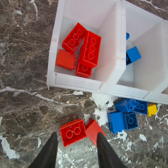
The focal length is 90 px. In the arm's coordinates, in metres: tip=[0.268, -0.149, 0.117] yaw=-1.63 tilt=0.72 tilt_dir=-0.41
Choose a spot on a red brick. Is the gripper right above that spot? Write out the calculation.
Red brick: at (72, 132)
Going straight down, the gripper lands at: (60, 120)
Gap right in the image ≈ 0.019 m
Gap up in the image ≈ -0.019 m
Image right, in the arm's axes = (cos(yaw), sin(yaw)) = (cos(-1.63), sin(-1.63)) = (-0.059, -0.998)
Image up, in the arm's axes = (-sin(yaw), cos(yaw)) = (0.998, -0.059)
Move = gap right * image right + gap up * image up = 0.019 * (-0.059, -0.998) + (-0.019) * (0.998, -0.059) = (-0.020, -0.018) m
New position = tip + move = (0.268, -0.149) + (-0.020, -0.018) = (0.248, -0.167) m
Distance to move = sqrt((-0.020)^2 + (-0.018)^2) = 0.027 m
Lined up (within 0.02 m)? 0.027 >= 0.02, so no
